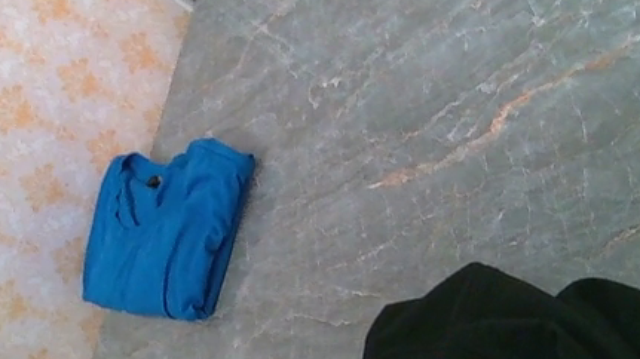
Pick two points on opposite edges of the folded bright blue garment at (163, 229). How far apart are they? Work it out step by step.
Actual size ≈ 17.2 cm
Edges: (140, 314), (186, 148)
Size in the image = √((186 - 140)² + (314 - 148)²) = 172 px
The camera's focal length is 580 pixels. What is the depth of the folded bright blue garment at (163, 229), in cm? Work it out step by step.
Distance from the camera = focal length × actual size / size in the image = 580 × 17.2 / 172 = 58.0 cm
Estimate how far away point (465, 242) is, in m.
0.348
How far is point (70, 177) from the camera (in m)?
0.705
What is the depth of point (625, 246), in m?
0.281
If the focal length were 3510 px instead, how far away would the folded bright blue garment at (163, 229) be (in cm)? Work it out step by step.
Distance from the camera = focal length × actual size / size in the image = 3510 × 17.2 / 172 = 351.0 cm
